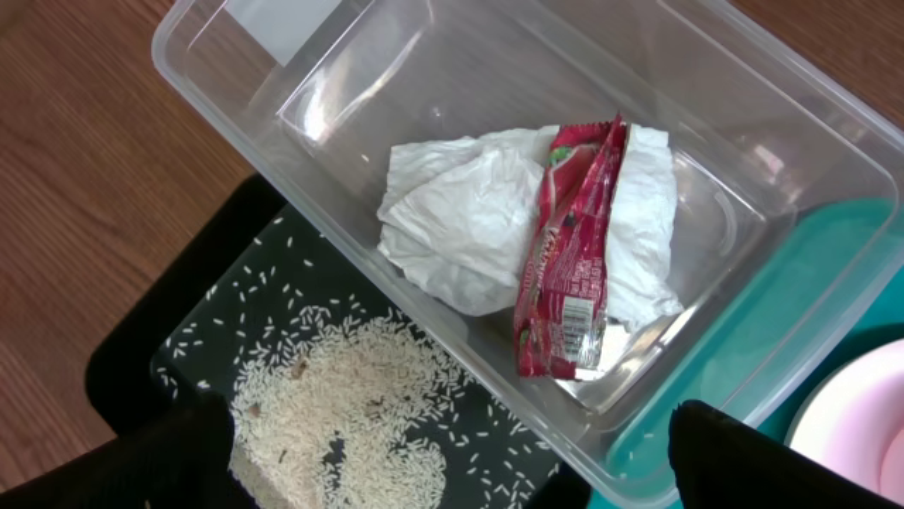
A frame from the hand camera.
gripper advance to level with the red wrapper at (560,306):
13.3cm
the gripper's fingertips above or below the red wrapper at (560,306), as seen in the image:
below
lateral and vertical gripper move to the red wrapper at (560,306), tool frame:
5.6cm right, 5.7cm down
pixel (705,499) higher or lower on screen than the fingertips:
lower
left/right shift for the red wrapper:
5.6cm right
